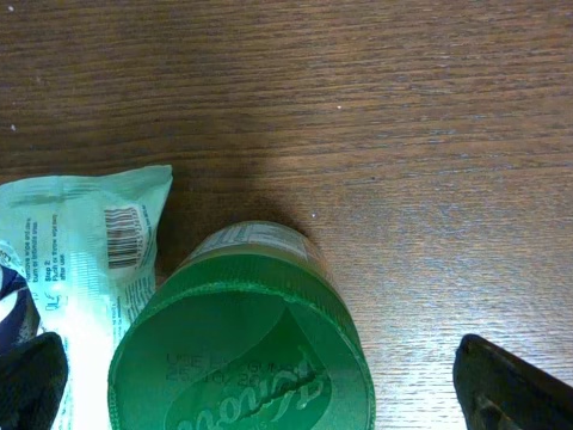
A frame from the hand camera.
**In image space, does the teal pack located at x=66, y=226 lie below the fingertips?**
no

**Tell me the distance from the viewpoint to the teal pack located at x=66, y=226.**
13.4 cm

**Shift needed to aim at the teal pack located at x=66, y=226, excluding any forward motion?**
left: 6.6 cm, then up: 1.2 cm

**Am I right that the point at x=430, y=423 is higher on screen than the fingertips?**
no

